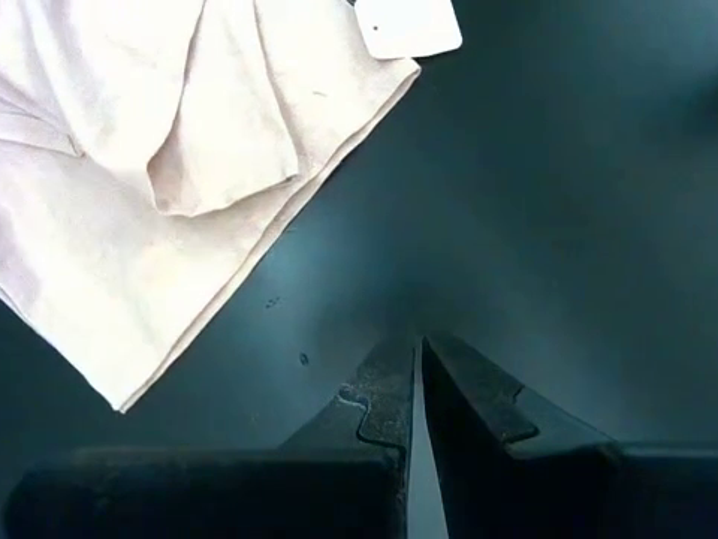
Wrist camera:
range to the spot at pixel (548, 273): 23.8 centimetres
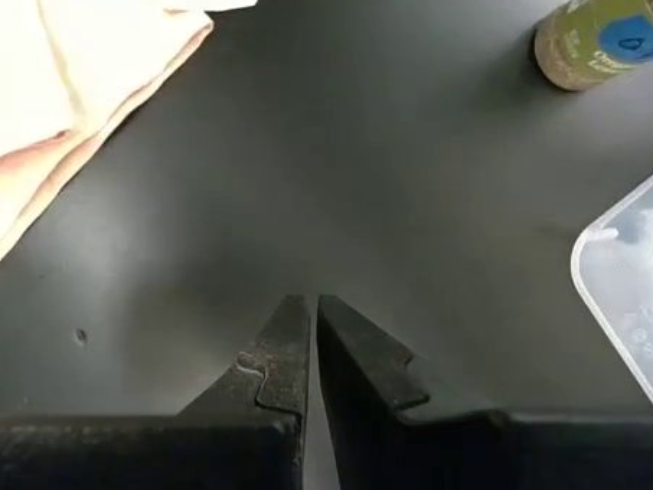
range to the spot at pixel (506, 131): 25.1 centimetres
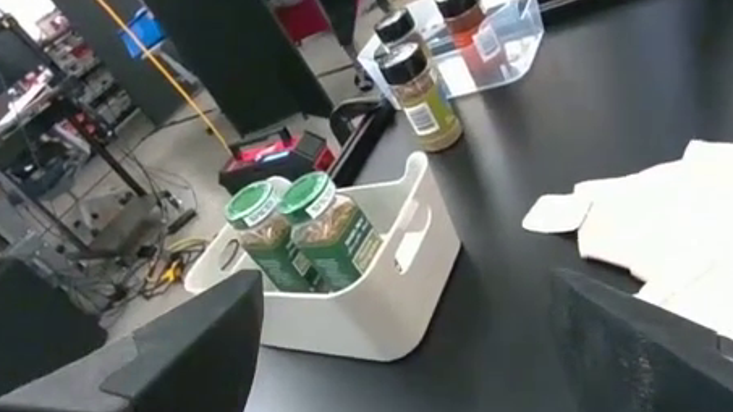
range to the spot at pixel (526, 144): 47.2 centimetres
